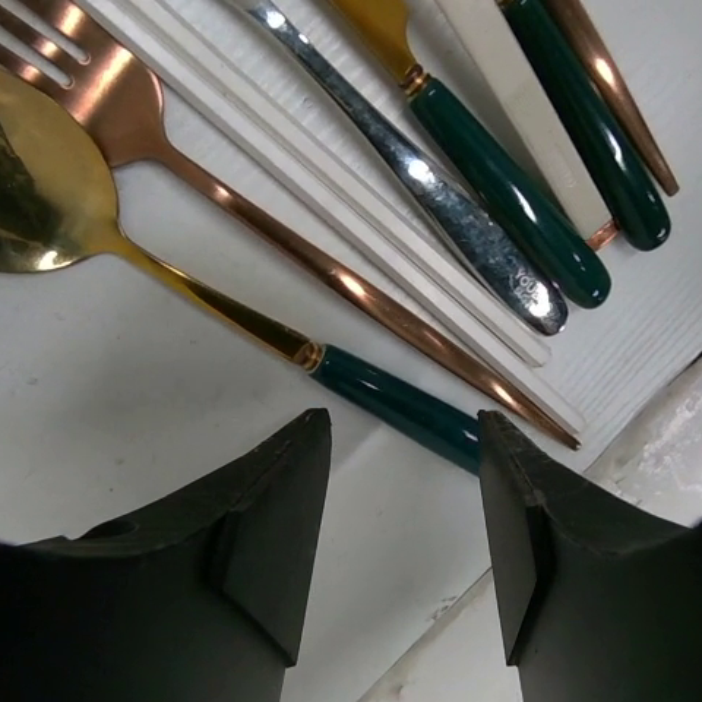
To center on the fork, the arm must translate left.
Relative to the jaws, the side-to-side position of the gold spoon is 3.0 inches to the left.
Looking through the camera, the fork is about 4.7 inches away.
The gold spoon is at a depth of 4.7 inches.
